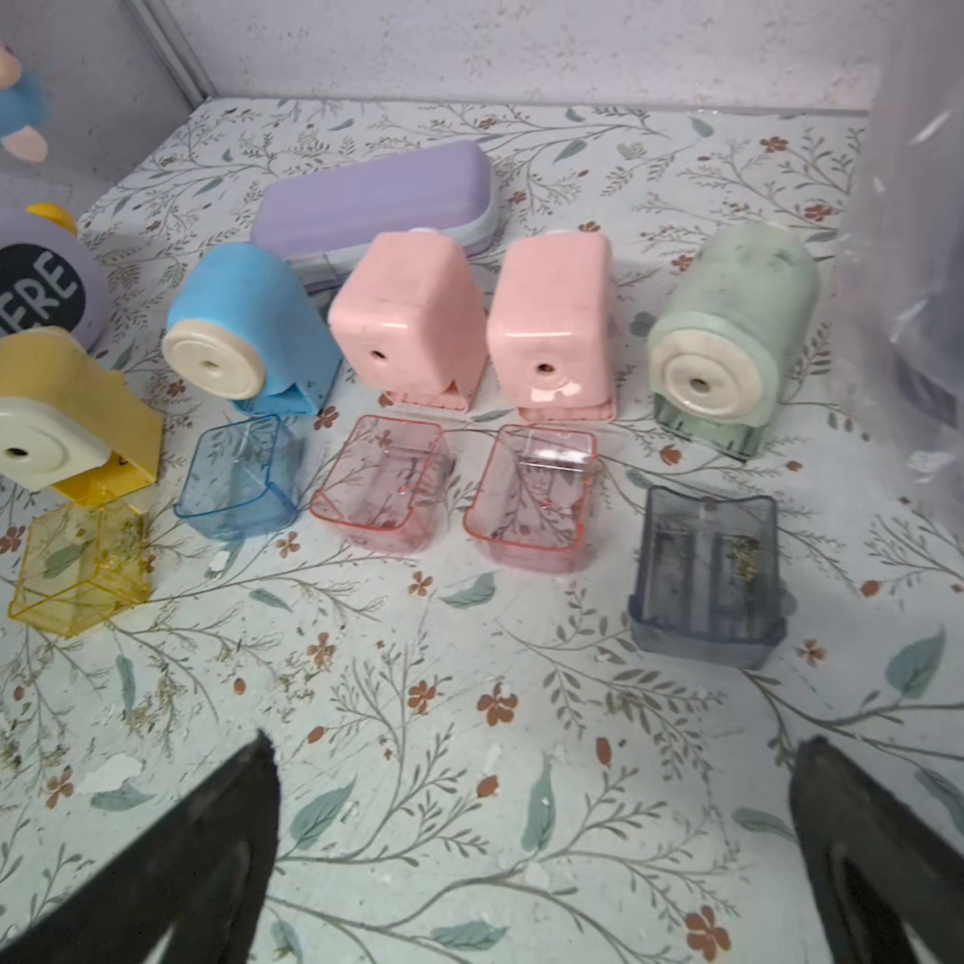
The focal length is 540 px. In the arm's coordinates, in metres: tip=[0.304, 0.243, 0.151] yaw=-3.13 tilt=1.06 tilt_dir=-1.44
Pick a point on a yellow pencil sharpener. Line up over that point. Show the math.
Yellow pencil sharpener: at (56, 423)
Going straight down, the gripper lands at: (618, 823)
Offset right in the image ≈ -0.268 m
Offset up in the image ≈ 0.159 m
Image right, in the arm's axes = (cos(yaw), sin(yaw)) = (cos(-3.13), sin(-3.13)) = (-1.000, -0.012)
Image up, in the arm's axes = (-sin(yaw), cos(yaw)) = (0.012, -1.000)
Move = offset right × image right + offset up × image up = -0.268 × (-1.000, -0.012) + 0.159 × (0.012, -1.000) = (0.270, -0.156) m
Goal = tip + move = (0.304, 0.243) + (0.270, -0.156) = (0.574, 0.087) m
Length of the move = √(0.270² + (-0.156)²) = 0.312 m
Already lined up (within 0.02 m)? 0.312 ≥ 0.02, so no
